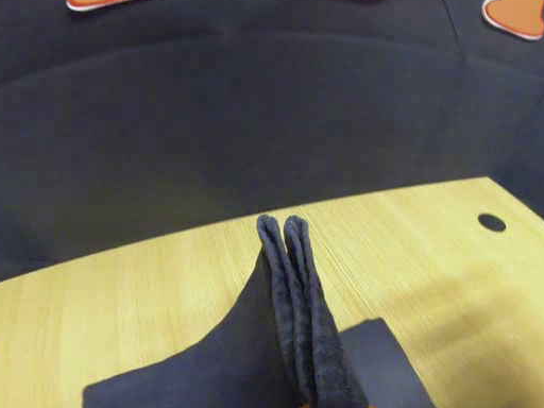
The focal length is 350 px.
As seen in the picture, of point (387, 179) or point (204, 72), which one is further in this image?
point (387, 179)

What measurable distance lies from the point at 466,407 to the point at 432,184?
394mm

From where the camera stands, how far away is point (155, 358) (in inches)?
10.14

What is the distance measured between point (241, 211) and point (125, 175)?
0.502ft

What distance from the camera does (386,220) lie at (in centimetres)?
41.0

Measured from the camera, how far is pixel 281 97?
1.100 feet

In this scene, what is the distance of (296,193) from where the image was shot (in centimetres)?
43.0

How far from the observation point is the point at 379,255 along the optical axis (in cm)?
35.2

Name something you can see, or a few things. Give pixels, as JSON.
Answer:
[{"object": "jeans", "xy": [300, 329]}]

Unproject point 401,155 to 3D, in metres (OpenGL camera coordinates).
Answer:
(0.173, 0.081, -0.442)

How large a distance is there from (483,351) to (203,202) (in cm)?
34.3

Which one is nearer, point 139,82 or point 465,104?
point 139,82

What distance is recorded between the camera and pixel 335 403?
0.11 metres

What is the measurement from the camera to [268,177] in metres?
0.40

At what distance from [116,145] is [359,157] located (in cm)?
28.7

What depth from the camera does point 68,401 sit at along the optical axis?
21.9 centimetres

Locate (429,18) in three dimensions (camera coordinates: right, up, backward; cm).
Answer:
(15.8, 25.4, -30.7)
